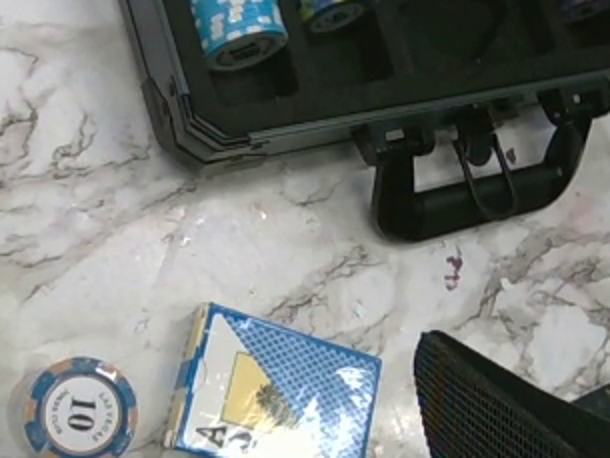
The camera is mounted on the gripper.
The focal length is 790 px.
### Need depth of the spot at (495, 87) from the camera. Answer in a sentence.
From the viewpoint of this photo, the spot at (495, 87) is 0.404 m away.

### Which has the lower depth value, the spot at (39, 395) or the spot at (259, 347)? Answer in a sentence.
Looking at the spot at (39, 395) and the spot at (259, 347), the camera sits closer to the spot at (39, 395).

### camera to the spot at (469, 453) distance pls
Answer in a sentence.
In this image, the depth of the spot at (469, 453) is roughly 0.121 m.

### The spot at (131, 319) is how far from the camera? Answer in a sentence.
Along the camera's viewing axis, the spot at (131, 319) is 0.350 m out.

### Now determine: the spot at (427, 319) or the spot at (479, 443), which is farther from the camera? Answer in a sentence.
Of the spot at (427, 319) and the spot at (479, 443), the one farther from the camera is the spot at (427, 319).

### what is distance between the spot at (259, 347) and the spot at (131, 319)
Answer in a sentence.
The spot at (259, 347) and the spot at (131, 319) are 0.059 m apart.

